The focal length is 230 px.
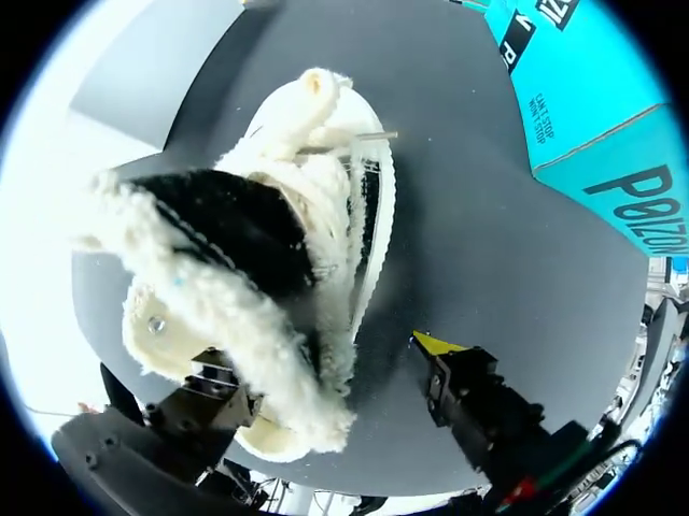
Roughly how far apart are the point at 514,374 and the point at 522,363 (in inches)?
0.48

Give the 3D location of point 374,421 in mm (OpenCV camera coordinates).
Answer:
(22, 137, 150)

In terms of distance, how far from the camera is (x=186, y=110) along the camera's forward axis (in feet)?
0.54

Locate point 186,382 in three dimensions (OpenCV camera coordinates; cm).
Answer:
(-6.0, 4.7, 5.9)

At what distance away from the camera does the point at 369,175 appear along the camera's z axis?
99 mm

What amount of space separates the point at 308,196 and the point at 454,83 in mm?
186

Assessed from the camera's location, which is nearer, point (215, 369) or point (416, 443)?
point (215, 369)

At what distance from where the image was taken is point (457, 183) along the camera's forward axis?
0.14 metres

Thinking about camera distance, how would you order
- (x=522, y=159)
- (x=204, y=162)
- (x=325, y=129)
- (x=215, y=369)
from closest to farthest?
(x=215, y=369)
(x=325, y=129)
(x=522, y=159)
(x=204, y=162)

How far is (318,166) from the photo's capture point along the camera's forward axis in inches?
3.03

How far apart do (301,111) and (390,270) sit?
11.0cm

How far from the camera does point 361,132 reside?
9.7 cm

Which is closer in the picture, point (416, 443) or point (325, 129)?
point (325, 129)

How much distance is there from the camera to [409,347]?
14.8cm

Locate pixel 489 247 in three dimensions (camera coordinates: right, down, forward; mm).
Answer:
(103, -6, 142)

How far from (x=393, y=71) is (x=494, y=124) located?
0.10m

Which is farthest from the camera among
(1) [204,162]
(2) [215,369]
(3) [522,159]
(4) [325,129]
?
(1) [204,162]

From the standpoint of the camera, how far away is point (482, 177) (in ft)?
0.46

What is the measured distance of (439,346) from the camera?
0.09 m

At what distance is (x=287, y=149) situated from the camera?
0.07 m

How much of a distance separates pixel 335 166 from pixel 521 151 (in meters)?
0.17

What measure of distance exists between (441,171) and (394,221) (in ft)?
0.17

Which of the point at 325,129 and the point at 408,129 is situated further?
the point at 408,129
